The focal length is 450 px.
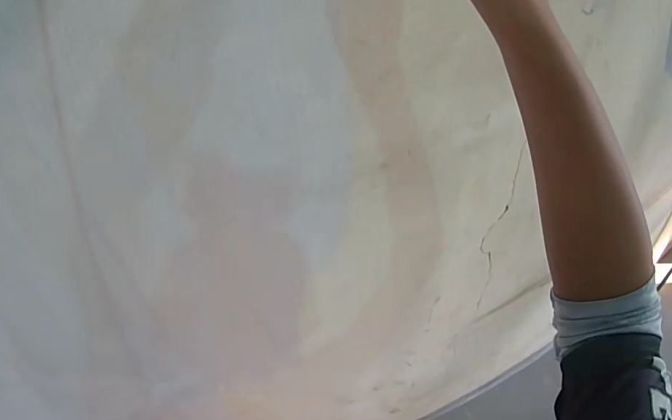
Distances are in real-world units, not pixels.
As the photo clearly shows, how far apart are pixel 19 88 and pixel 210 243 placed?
0.28m

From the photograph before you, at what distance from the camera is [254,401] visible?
2.645 feet

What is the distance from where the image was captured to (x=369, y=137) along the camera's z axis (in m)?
0.52

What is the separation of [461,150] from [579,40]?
275 millimetres

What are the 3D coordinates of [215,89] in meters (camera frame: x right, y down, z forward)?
(-0.113, -0.114, 0.403)

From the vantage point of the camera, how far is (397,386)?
109.9 cm

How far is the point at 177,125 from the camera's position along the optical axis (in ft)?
1.34

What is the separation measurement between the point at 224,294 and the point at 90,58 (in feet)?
1.18

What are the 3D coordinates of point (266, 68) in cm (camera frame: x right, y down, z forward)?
(-6.4, -13.6, 41.4)

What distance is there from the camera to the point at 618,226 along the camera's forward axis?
9.69 inches

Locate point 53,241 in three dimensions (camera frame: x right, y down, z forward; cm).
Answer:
(-30.9, 4.2, 42.6)

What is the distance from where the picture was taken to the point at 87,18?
0.30 m

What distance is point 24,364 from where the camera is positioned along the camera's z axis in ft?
1.76

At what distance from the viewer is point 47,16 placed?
11.25 inches

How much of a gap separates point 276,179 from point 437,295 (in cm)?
48.1

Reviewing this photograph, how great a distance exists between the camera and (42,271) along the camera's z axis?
1.465 ft
